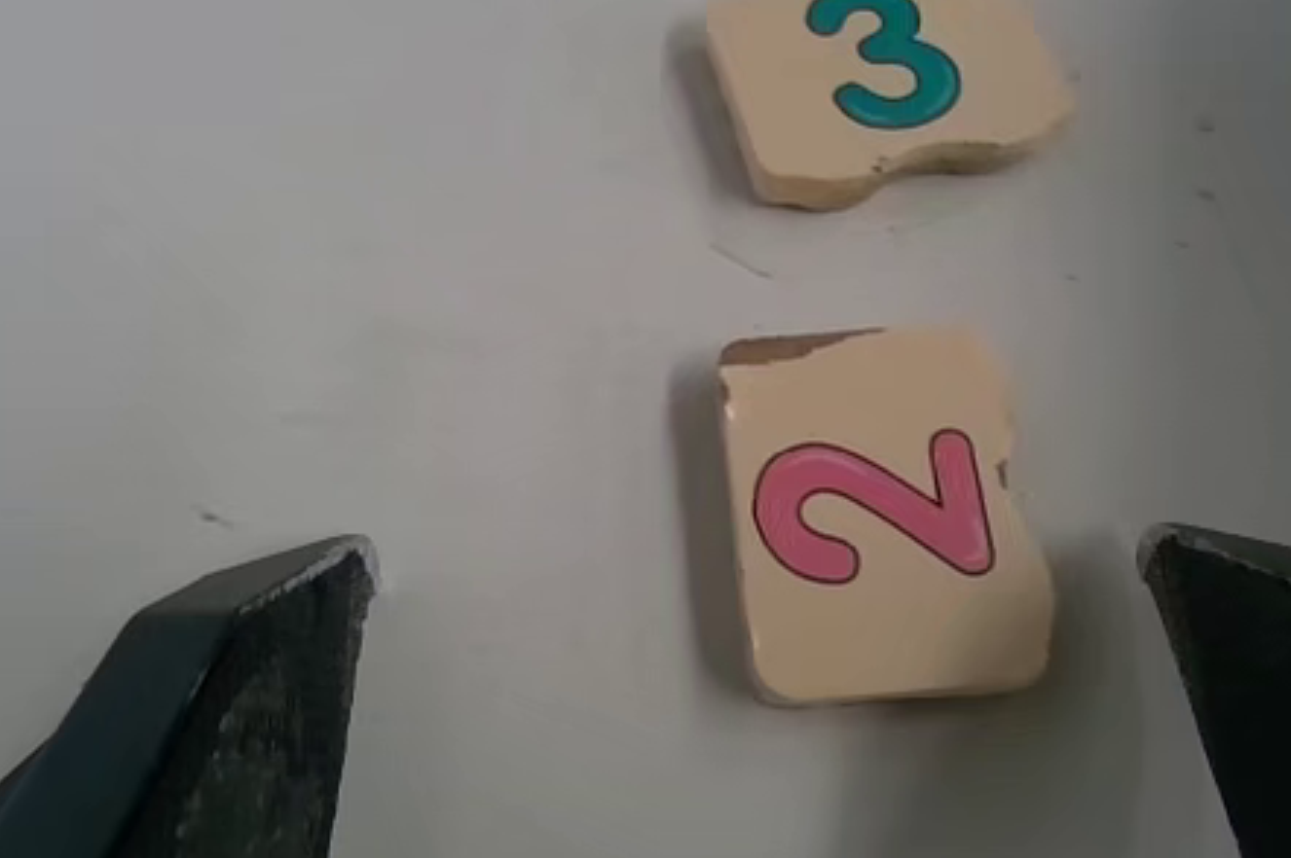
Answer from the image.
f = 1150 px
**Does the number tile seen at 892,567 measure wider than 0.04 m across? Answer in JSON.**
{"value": false}

